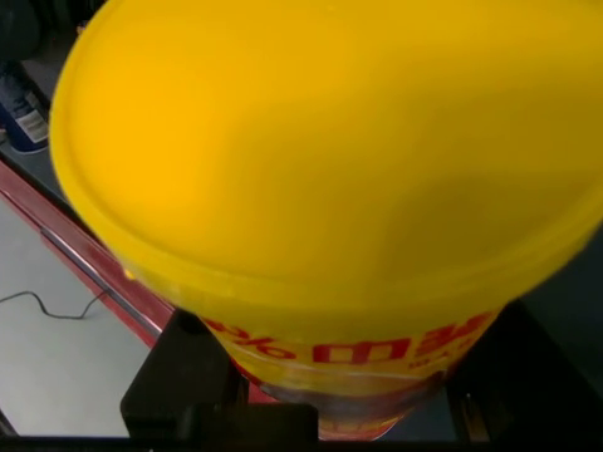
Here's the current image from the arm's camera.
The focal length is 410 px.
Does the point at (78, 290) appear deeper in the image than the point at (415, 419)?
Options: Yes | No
Yes
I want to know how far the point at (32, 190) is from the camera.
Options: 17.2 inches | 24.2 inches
17.2 inches
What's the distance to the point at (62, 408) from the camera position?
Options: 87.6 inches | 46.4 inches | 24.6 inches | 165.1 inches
46.4 inches
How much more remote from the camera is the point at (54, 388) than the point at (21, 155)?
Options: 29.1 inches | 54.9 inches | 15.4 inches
29.1 inches
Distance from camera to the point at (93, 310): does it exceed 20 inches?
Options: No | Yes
Yes
